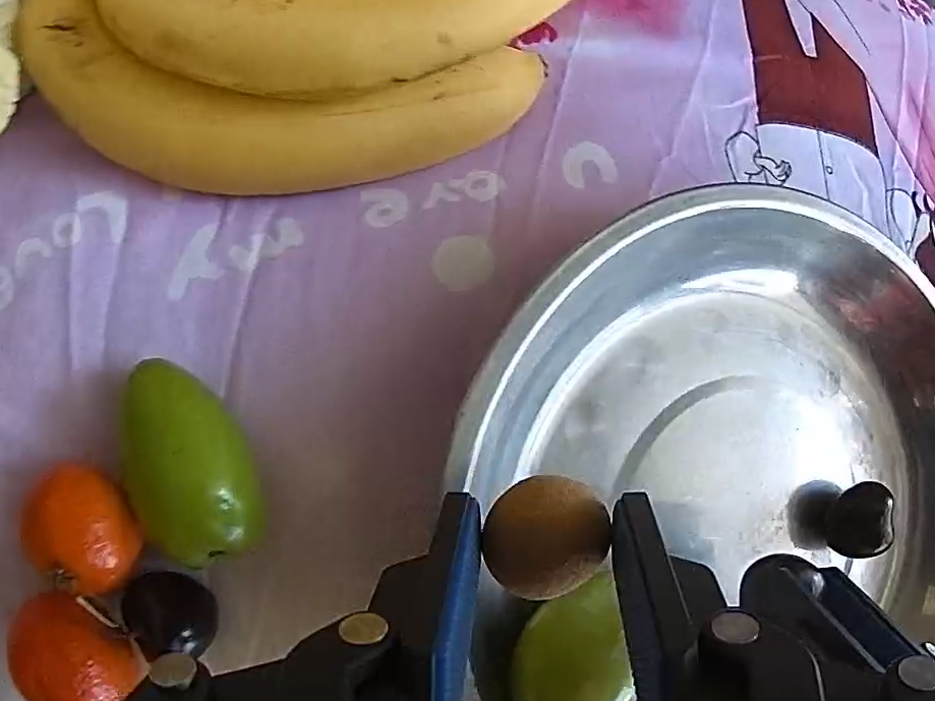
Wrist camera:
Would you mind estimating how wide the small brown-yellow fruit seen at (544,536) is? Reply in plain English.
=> roughly 2.7 cm
